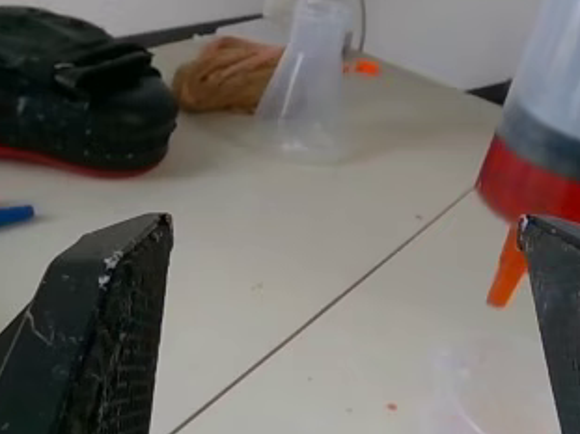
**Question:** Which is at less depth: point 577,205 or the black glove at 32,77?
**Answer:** Comparing point 577,205 with the black glove at 32,77, the nearer to the camera is point 577,205.

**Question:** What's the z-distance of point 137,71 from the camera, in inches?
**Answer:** The depth of point 137,71 is 22.3 in.

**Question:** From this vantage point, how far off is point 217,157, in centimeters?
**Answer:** Relative to the camera, point 217,157 sits at a depth of 60.9 cm.

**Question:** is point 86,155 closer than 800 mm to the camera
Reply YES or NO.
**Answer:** YES

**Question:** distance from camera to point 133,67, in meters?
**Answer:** Looking through the camera, point 133,67 is about 0.561 m away.

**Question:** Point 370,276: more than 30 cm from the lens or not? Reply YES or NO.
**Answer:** YES

